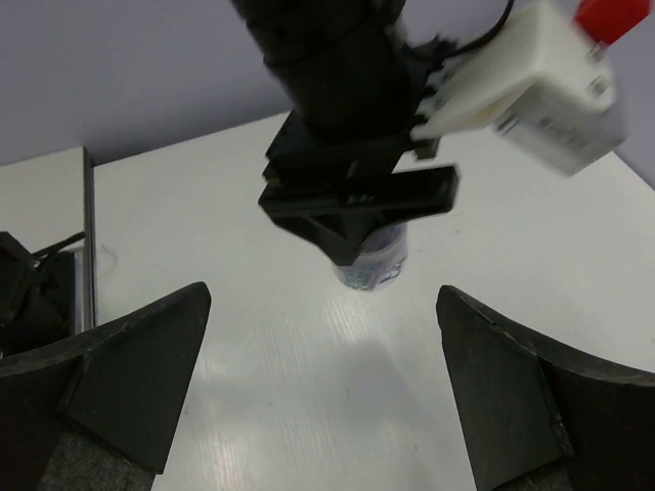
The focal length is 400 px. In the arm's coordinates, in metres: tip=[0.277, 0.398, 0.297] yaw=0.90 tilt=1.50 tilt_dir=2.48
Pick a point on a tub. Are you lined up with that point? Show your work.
Tub: pixel (374, 262)
Spot straight below the gripper: (345, 438)
Offset right in the picture ~ 0.025 m
Offset up in the picture ~ 0.078 m
Picture right, in the arm's axes = (cos(yaw), sin(yaw)) = (cos(0.90), sin(0.90)) = (0.622, 0.783)
Picture up, in the arm's axes = (-sin(yaw), cos(yaw)) = (-0.783, 0.622)
Move = offset right * picture right + offset up * picture up = 0.025 * (0.622, 0.783) + 0.078 * (-0.783, 0.622) = (-0.046, 0.068) m
Target = tip + move = (0.277, 0.398) + (-0.046, 0.068) = (0.231, 0.466) m
Length of the move = sqrt((-0.046)**2 + 0.068**2) = 0.082 m
Lined up (within 0.02 m)? 0.082 >= 0.02, so no
